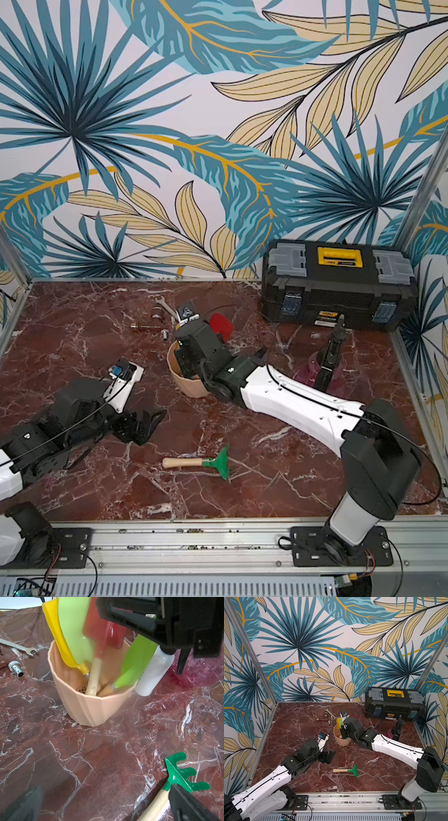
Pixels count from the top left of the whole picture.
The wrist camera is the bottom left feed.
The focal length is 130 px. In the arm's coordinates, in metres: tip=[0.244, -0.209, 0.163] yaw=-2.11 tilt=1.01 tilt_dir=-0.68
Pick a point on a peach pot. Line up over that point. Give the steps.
Peach pot: at (90, 711)
Spot straight below the gripper: (85, 794)
Gap right in the picture ≈ -0.008 m (measured in the arm's xy plane; from this camera angle, the point appears right of the landing spot)
Gap up in the picture ≈ 0.099 m
Picture right, in the arm's axes = (cos(yaw), sin(yaw)) = (cos(-2.11), sin(-2.11)) = (-0.513, -0.858)
Picture up, in the arm's axes = (-sin(yaw), cos(yaw)) = (0.858, -0.513)
Move = gap right * picture right + gap up * picture up = -0.008 * (-0.513, -0.858) + 0.099 * (0.858, -0.513) = (0.089, -0.044) m
Goal = tip + move = (0.244, -0.209) + (0.089, -0.044) = (0.333, -0.253) m
Length of the move = sqrt(0.089^2 + (-0.044)^2) = 0.099 m
Lined up already (within 0.02 m)? 0.099 >= 0.02, so no
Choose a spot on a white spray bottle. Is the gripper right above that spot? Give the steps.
White spray bottle: at (153, 675)
Spot straight below the gripper: (85, 794)
Gap right in the picture ≈ 0.127 m
Gap up in the picture ≈ 0.209 m
Picture right, in the arm's axes = (cos(yaw), sin(yaw)) = (cos(-2.11), sin(-2.11)) = (-0.513, -0.858)
Picture up, in the arm's axes = (-sin(yaw), cos(yaw)) = (0.858, -0.513)
Move = gap right * picture right + gap up * picture up = 0.127 * (-0.513, -0.858) + 0.209 * (0.858, -0.513) = (0.114, -0.216) m
Goal = tip + move = (0.244, -0.209) + (0.114, -0.216) = (0.358, -0.425) m
Length of the move = sqrt(0.114^2 + (-0.216)^2) = 0.244 m
Lined up (within 0.02 m)? 0.244 >= 0.02, so no
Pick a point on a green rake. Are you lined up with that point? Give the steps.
Green rake: at (183, 773)
Spot straight below the gripper: (85, 794)
Gap right in the picture ≈ 0.183 m
Gap up in the picture ≈ 0.033 m
Picture right, in the arm's axes = (cos(yaw), sin(yaw)) = (cos(-2.11), sin(-2.11)) = (-0.513, -0.858)
Picture up, in the arm's axes = (-sin(yaw), cos(yaw)) = (0.858, -0.513)
Move = gap right * picture right + gap up * picture up = 0.183 * (-0.513, -0.858) + 0.033 * (0.858, -0.513) = (-0.066, -0.174) m
Goal = tip + move = (0.244, -0.209) + (-0.066, -0.174) = (0.178, -0.383) m
Length of the move = sqrt((-0.066)^2 + (-0.174)^2) = 0.186 m
Lined up (within 0.02 m)? 0.186 >= 0.02, so no
